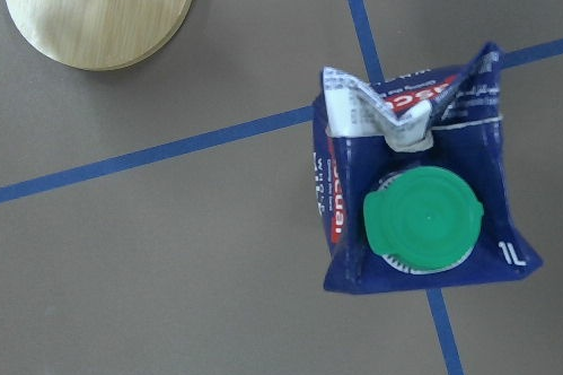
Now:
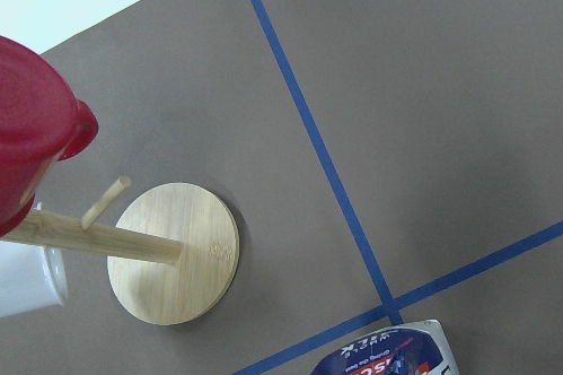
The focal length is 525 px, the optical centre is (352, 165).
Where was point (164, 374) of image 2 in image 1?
[73, 131]
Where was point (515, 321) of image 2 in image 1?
[524, 131]
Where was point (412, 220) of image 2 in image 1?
out of view
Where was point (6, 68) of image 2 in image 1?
out of view
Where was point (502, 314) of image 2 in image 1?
[511, 121]
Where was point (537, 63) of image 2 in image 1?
out of view
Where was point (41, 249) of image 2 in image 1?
out of view
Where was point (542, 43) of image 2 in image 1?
out of view
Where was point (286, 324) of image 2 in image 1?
[244, 94]
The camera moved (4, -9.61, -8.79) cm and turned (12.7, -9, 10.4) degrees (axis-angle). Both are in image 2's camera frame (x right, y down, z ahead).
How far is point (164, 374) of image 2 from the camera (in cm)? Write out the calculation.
Match in image 1: (73, 131)
Lens distortion: small
Corrected for the turn = (73, 131) rotated by (-12.7, 9, -10.4) degrees = (176, 288)
Parallax in y = 288 - 374 = -86 px
Pixels from centre = 288 - 165 = 123 px
Depth = (focal length * move down - pixels from centre * move ahead) / parallax = (525 * (-9.61) - 123 * (-8.79)) / (-86) = (-5045.25 - (-1081.17)) / (-86) = -3964.08 / (-86) = 46.1 cm
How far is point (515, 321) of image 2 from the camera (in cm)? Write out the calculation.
Match in image 1: (524, 131)
Lens distortion: small
Corrected for the turn = (524, 131) rotated by (-12.7, 9, -10.4) degrees = (623, 208)
Parallax in y = 208 - 321 = -113 px
Pixels from centre = 208 - 165 = 43 px
Depth = (focal length * move down - pixels from centre * move ahead) / parallax = (525 * (-9.61) - 43 * (-8.79)) / (-113) = (-5045.25 - (-377.97)) / (-113) = -4667.28 / (-113) = 41.3 cm
